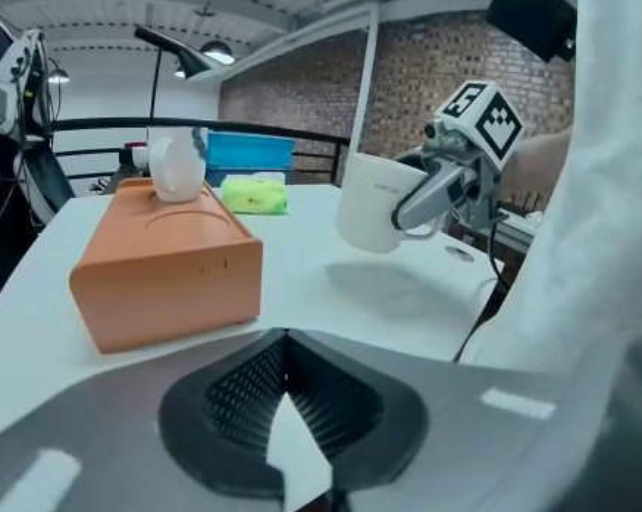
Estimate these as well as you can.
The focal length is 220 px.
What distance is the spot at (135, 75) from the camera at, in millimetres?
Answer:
2727 millimetres or so.
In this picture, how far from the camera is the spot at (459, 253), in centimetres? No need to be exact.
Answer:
Its depth is about 46 centimetres.
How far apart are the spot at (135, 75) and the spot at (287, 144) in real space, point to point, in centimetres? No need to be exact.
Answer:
Just about 526 centimetres.
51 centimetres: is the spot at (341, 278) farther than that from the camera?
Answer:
No
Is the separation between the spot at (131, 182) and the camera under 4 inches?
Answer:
No
